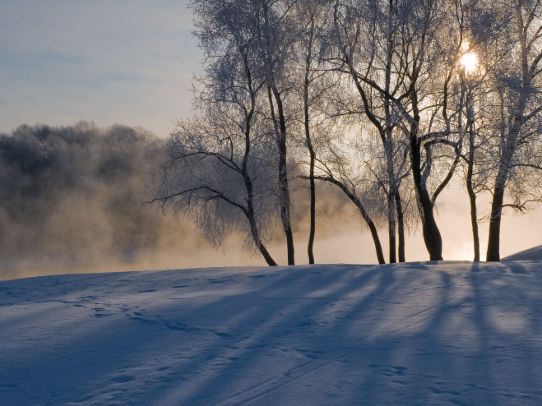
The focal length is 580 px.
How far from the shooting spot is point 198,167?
19.0 m

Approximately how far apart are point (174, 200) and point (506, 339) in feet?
47.7

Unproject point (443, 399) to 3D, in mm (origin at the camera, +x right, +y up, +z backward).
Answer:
(1400, -1585, -4763)

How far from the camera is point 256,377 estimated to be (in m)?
5.36

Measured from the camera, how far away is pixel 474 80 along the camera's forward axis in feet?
50.9

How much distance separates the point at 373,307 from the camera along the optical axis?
7739 millimetres

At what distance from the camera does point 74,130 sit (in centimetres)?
5560

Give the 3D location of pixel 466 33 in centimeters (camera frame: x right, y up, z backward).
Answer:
(537, 467, -1583)

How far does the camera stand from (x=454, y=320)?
22.8ft

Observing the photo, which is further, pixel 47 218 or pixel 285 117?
pixel 47 218

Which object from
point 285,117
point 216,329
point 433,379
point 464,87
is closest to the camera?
point 433,379

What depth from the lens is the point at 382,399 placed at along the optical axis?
481 centimetres

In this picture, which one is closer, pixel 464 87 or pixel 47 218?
pixel 464 87

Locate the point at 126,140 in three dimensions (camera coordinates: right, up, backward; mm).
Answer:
(-13182, 5764, -52875)

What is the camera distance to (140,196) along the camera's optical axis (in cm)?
2014

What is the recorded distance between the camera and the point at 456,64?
628 inches

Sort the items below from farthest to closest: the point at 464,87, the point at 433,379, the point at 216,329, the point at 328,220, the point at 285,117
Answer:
the point at 328,220 → the point at 285,117 → the point at 464,87 → the point at 216,329 → the point at 433,379

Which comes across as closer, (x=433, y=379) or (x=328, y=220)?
(x=433, y=379)

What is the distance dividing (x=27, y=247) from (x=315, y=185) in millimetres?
27421

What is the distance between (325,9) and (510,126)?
6.60 metres

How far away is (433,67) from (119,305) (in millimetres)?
11527

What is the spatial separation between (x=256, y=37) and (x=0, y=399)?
1408 cm

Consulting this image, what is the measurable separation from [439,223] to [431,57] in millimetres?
6285
